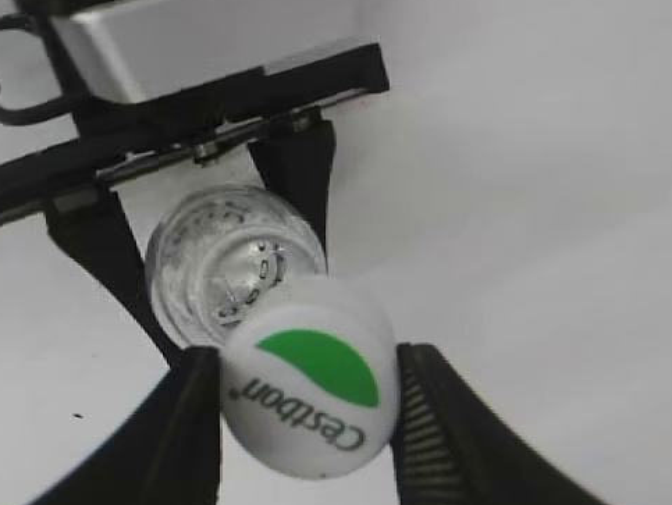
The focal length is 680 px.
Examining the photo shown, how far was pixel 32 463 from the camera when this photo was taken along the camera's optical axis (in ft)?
1.016

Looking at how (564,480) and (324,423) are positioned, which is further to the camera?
(324,423)

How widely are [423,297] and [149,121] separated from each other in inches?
6.81

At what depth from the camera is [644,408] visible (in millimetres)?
348

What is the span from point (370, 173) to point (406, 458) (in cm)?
22.5

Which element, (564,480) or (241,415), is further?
(241,415)

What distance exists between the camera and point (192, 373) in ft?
0.341

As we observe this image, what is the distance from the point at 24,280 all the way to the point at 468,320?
0.682 feet

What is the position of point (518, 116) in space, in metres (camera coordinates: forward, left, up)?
(0.335, -0.088, 0.066)

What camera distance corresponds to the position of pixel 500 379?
33.7 centimetres

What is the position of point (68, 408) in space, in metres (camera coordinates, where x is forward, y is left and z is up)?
(0.311, 0.122, -0.071)

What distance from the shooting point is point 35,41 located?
299mm

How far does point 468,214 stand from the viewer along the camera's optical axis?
33.2 centimetres

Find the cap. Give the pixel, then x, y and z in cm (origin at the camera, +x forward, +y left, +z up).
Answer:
(309, 380), at (9.9, 0.4, -1.9)

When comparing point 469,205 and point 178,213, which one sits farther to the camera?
point 469,205

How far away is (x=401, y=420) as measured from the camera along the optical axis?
112mm

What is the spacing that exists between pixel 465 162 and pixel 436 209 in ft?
0.088

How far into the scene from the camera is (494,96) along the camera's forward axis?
0.333m
